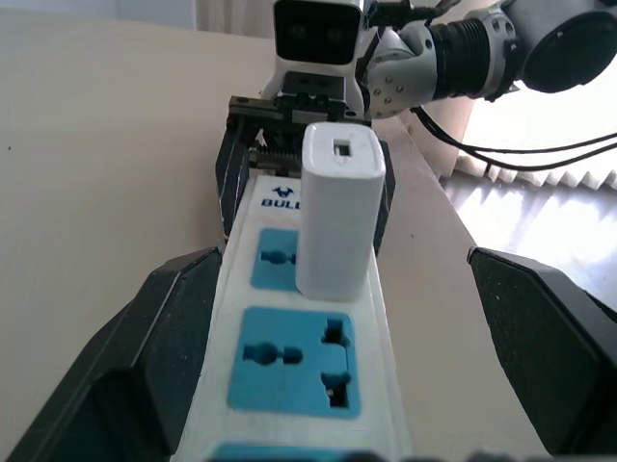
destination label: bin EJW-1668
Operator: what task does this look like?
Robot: Plugging in or unplugging a charger at a power strip
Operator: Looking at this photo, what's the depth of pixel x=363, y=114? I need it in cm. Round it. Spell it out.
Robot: twenty-two centimetres
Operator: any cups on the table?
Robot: No, none visible.
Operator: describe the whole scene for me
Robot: A wrist or gripper camera looks down a white power strip with blue socket panels lying on a beige tabletop, with a white charger standing on it. At the far end, a second robot arm has its black gripper around the strip. Black gripper fingers show at the left and right edges, and there's a bright curtained area at upper right.
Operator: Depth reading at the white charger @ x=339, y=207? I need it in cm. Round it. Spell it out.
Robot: eleven centimetres
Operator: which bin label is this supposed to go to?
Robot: It should go to bin EJW-1668.
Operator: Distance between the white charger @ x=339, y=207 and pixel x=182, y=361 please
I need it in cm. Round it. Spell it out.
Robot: six centimetres
